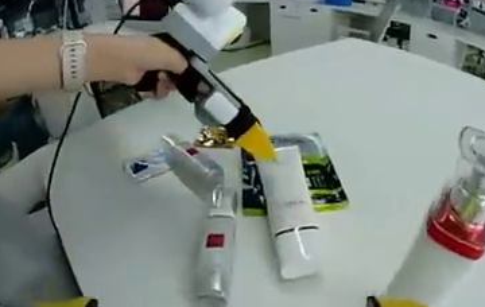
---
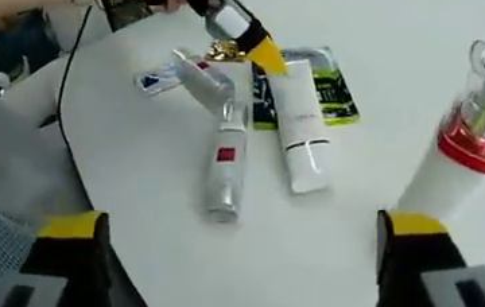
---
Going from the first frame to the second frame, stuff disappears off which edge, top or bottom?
top

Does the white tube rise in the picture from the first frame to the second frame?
yes

